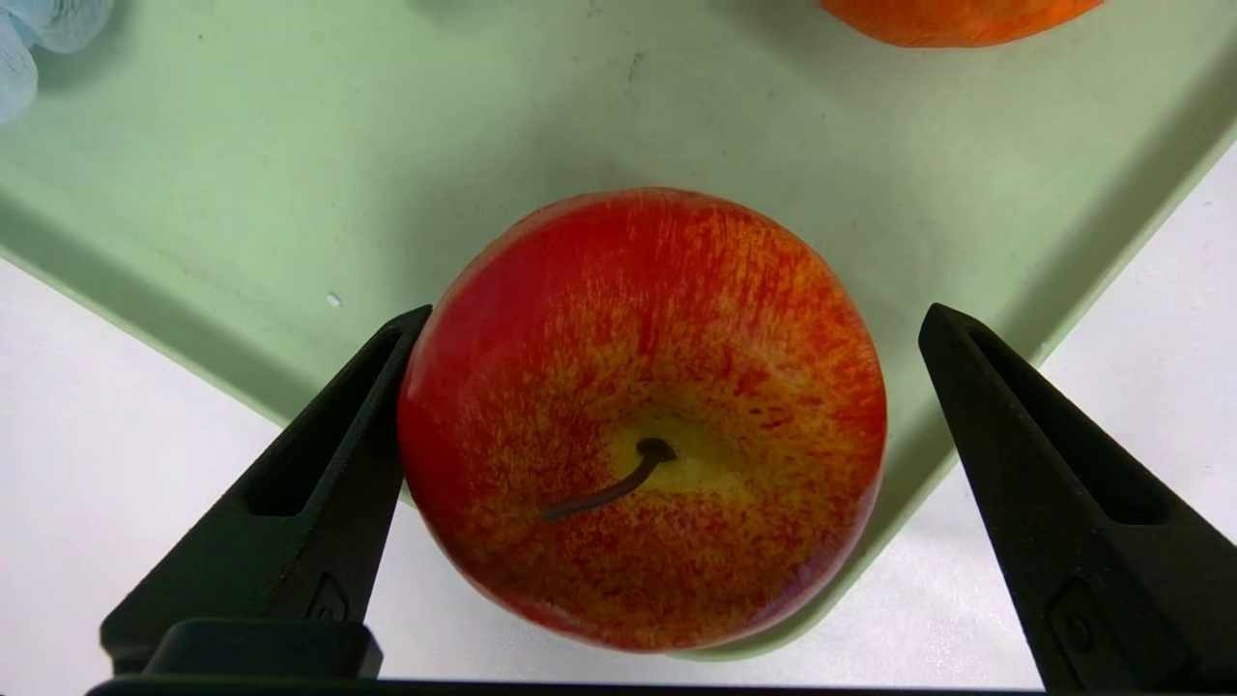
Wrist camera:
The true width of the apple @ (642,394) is 7 centimetres.
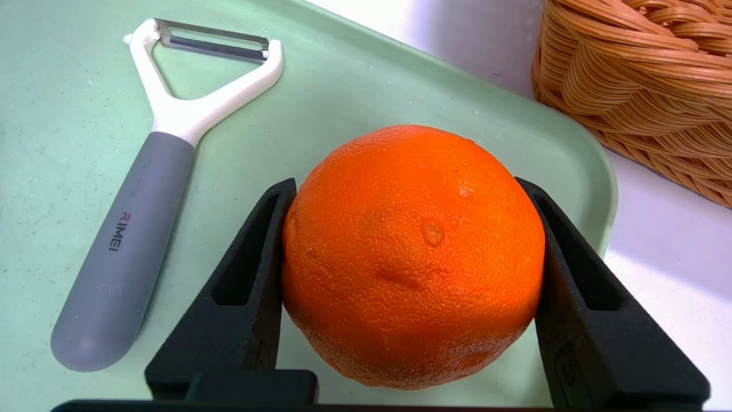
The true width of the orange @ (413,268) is 6 centimetres.
